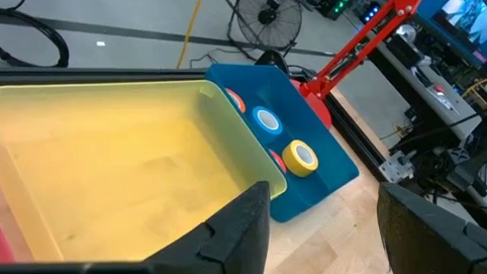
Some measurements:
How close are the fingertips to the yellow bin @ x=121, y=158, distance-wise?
around 32.4 cm
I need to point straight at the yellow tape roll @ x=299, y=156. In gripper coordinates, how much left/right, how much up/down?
right by 0.2 cm; down by 16.4 cm
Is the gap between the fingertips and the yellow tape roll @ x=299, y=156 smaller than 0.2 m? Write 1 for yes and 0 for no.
0
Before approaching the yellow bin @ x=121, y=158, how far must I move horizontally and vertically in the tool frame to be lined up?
left by 20.1 cm; down by 9.4 cm
